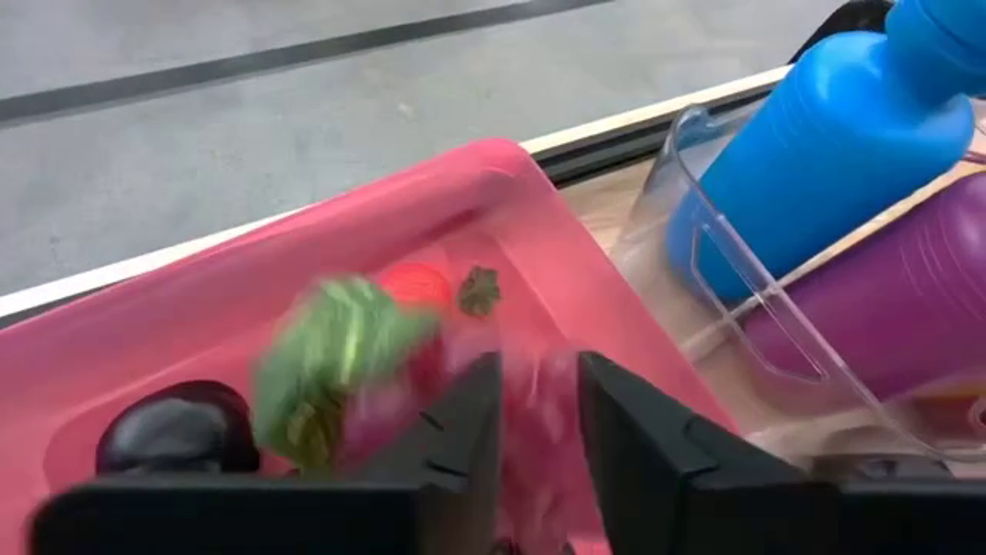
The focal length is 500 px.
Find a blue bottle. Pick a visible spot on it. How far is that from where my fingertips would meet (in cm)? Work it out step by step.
Where the fingertips would meet: pixel (543, 369), depth ≈ 11.0 cm
Blue bottle: pixel (857, 131), depth ≈ 18.4 cm
Forward = object depth − fingertip depth = 18.4 − 11.0 = 7.4 cm
Right of the fingertips ≈ 12.4 cm
Down from the fingertips ≈ -7.5 cm
Distance = √(forward² + right² + down²) = √(7.4² + 12.4² + (-7.5)²) = 16.3 cm
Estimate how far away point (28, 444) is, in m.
0.21
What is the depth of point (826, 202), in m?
0.21
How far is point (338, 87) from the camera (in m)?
1.41
